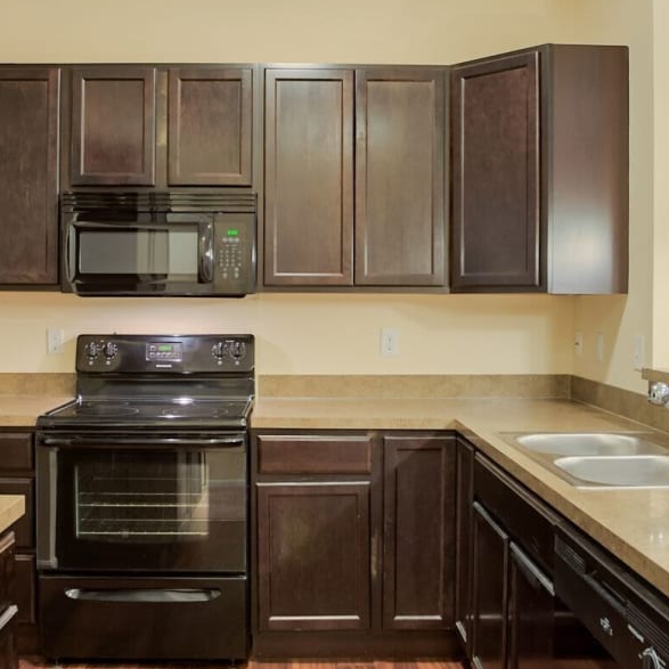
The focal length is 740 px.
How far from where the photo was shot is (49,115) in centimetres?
273

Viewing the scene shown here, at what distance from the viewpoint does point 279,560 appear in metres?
2.62

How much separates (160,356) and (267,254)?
63cm

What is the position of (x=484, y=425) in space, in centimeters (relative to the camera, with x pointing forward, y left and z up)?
(252, -50, -31)

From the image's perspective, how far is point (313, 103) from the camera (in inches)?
110

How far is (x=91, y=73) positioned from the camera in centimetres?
274

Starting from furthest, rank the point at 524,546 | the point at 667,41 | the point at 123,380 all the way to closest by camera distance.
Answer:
the point at 123,380, the point at 667,41, the point at 524,546

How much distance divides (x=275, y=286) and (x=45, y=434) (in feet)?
3.28

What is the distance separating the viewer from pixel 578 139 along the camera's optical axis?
2606 mm

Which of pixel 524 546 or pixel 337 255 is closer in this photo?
pixel 524 546

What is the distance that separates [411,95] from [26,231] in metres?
1.56

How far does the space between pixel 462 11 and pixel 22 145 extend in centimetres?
189

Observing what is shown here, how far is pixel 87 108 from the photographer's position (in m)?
2.75

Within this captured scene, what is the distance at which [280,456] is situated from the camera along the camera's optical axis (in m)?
2.61

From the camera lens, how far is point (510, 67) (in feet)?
8.77

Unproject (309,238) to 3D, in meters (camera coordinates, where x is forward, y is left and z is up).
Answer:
(2.82, 0.10, 0.37)

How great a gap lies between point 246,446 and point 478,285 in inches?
41.1

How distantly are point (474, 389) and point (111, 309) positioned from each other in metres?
1.58

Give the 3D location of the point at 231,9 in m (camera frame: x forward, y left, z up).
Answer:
(3.06, 0.43, 1.37)

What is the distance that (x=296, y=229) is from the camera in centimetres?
282

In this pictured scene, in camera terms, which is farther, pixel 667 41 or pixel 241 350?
pixel 241 350

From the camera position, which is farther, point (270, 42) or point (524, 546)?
point (270, 42)

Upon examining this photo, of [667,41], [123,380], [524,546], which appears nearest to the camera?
[524,546]
